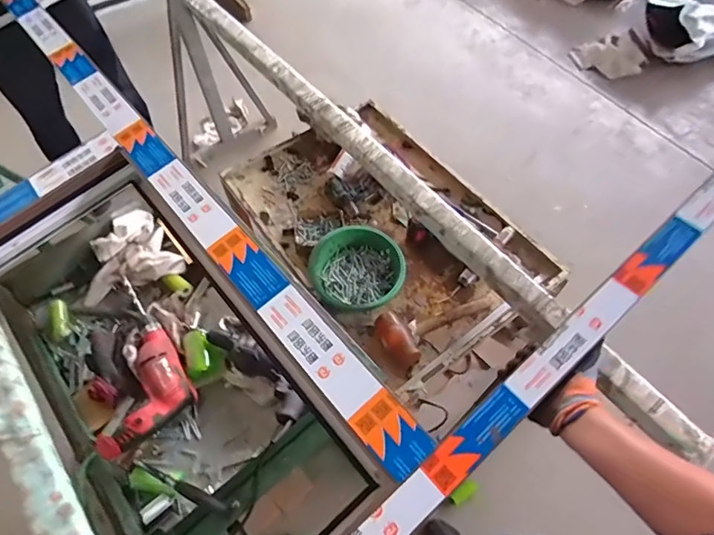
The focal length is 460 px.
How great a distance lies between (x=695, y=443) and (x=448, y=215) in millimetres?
575

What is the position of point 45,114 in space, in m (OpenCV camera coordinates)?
(-1.246, -0.615, 1.833)

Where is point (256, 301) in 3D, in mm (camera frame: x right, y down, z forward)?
(-155, 52, 710)

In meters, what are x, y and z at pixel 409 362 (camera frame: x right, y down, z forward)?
(0.119, 0.216, 1.042)

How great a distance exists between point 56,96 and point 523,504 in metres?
2.209

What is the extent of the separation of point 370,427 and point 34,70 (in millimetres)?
1890

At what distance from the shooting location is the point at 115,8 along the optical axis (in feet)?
7.016

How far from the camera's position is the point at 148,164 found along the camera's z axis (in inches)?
34.59

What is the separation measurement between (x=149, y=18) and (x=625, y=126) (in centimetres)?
248.6

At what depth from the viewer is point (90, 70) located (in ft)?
3.419

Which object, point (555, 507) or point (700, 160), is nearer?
point (555, 507)

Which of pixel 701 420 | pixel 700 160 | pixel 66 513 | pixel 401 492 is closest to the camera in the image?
pixel 401 492

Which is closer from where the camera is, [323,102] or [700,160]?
[323,102]

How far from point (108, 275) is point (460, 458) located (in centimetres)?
87.2

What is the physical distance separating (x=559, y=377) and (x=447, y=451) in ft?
0.580

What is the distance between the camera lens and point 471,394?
1.613 meters

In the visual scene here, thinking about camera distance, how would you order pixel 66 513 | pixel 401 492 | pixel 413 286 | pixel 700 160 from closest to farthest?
1. pixel 401 492
2. pixel 66 513
3. pixel 413 286
4. pixel 700 160

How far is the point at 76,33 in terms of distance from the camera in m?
1.556

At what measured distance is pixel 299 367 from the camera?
65.3 centimetres

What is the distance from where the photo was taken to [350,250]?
1.181 meters

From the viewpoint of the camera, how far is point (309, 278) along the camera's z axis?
3.712ft

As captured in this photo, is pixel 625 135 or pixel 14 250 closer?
pixel 14 250

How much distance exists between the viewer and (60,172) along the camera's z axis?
892mm
